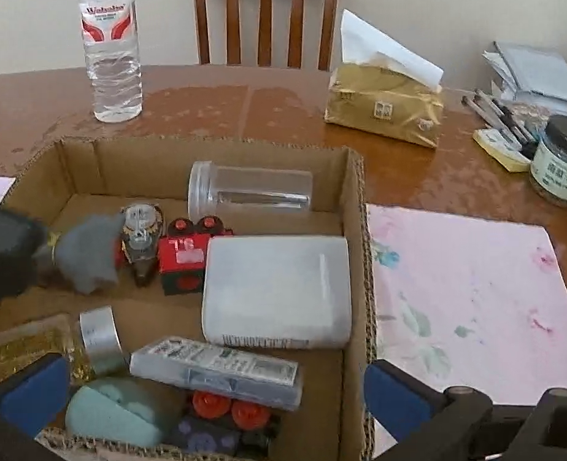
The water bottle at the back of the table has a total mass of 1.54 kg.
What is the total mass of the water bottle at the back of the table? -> The water bottle has a total mass of 1.54 kg.
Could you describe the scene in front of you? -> An open cardboard box sits on a shiny brown wooden table, holding a clear cylinder, a white container, red and black toy-like pieces and other small items. Around it are a water bottle, a gold pack of tissues, some pens, a jar and a floral sheet. A wooden chair back stands behind the table.
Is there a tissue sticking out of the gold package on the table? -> Yes, a white tissue is sticking out of the top of it.
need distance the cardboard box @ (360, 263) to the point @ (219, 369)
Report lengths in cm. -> Approx. 9.9 centimetres.
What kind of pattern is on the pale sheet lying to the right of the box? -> Pink flowers and green leaves
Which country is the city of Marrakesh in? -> Morocco
